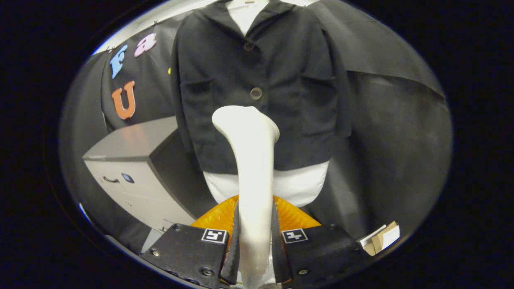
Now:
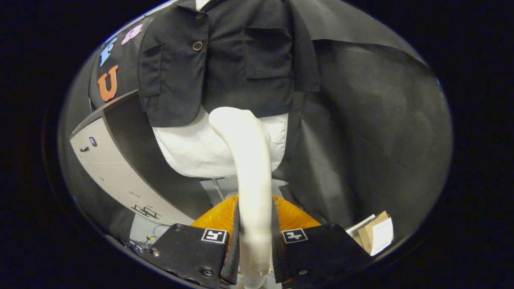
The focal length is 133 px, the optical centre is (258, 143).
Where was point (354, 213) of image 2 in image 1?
[368, 225]
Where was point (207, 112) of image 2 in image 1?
hidden
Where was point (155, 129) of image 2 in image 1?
[207, 173]
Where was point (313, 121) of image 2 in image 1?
[334, 149]
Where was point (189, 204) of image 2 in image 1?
hidden
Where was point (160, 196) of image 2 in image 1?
hidden
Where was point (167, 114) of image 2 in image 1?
[224, 163]
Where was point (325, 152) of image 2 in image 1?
[345, 176]
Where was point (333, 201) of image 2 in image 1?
[349, 217]
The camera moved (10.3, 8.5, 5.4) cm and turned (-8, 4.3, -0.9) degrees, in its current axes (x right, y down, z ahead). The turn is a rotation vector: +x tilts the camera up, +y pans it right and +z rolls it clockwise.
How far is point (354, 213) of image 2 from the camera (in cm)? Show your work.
Match in image 1: (368, 225)
Lens distortion: too large to triangulate
Estimated depth ≈ 50.2 cm
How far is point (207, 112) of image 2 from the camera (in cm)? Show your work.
Match in image 1: hidden, so can't triangulate
Estimated depth ≈ 26.6 cm
